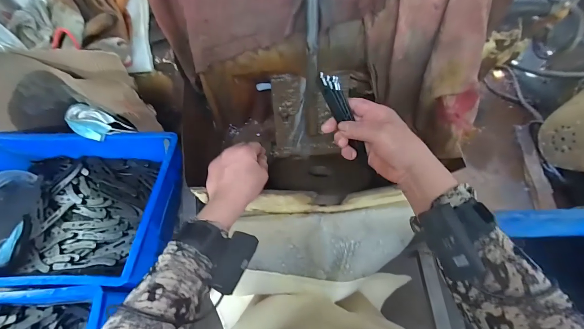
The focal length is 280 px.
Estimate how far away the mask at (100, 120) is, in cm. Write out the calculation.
Edge pixels: (69, 106), (136, 132)
Actual size: about 14.5 cm
Size in the image = sqrt((136 - 69)^2 + (132 - 106)^2) = 72 px
Depth = focal length * actual size / size in the image = 280 * 14.5 / 72 = 56.4 cm
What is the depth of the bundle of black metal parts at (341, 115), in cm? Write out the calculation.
Edge pixels: (327, 74), (362, 163)
Actual size: about 12.7 cm
Size in the image = sqrt((362 - 327)^2 + (163 - 74)^2) = 96 px
Depth = focal length * actual size / size in the image = 280 * 12.7 / 96 = 37.0 cm
